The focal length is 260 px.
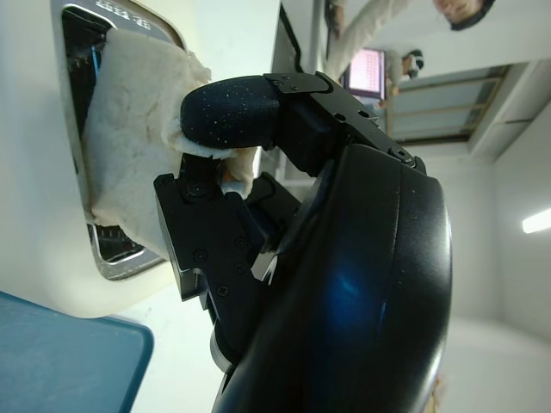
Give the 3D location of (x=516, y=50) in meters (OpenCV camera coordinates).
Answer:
(2.509, -1.521, 2.479)

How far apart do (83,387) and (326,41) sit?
4.583 feet

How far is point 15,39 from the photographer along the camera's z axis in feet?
0.314

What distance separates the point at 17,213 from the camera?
104mm

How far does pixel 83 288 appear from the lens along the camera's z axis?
0.121 metres

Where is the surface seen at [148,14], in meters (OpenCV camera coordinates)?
(-0.072, -0.115, 0.156)

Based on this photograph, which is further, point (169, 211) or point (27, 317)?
point (27, 317)

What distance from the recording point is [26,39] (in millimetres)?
99

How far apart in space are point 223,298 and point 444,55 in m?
3.613

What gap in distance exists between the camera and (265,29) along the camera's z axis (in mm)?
680

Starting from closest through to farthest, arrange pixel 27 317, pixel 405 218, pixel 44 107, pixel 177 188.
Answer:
pixel 405 218, pixel 177 188, pixel 44 107, pixel 27 317

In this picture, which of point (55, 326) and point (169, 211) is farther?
point (55, 326)

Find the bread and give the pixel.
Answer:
(130, 146)

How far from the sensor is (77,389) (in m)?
0.268

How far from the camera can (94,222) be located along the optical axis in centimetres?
12.8

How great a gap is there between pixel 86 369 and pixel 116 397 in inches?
2.59

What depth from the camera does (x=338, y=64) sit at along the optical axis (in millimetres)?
1130
